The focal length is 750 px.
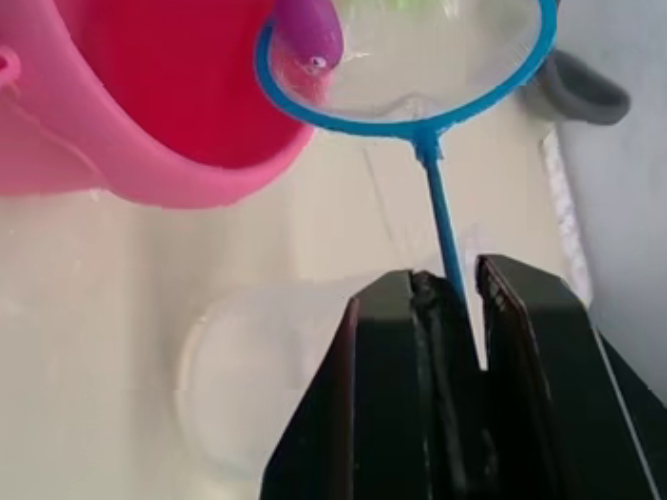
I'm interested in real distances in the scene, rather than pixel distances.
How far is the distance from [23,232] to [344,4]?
0.428ft

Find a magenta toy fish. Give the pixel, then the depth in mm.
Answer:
[301, 14], 184 mm

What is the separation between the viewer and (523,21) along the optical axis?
0.590 ft

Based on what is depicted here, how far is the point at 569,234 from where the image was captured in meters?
0.805

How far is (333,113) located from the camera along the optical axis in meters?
0.172

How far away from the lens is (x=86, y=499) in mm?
262

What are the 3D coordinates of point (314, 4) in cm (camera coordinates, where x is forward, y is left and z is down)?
(18.7, 0.4, -6.2)

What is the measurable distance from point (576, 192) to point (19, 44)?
76.2 centimetres

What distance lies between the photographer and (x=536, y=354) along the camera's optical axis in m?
0.067

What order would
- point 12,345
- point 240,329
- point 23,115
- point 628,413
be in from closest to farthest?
1. point 628,413
2. point 23,115
3. point 12,345
4. point 240,329

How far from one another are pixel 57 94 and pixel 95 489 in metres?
0.160

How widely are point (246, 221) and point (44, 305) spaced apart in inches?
4.41

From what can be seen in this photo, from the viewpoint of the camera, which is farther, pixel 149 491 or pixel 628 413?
pixel 149 491

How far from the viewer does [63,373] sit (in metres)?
0.260

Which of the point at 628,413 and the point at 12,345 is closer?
the point at 628,413

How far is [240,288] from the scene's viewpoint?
13.43 inches

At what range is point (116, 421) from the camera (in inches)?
10.89

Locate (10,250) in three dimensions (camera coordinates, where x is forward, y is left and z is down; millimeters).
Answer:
(245, 101, 0)
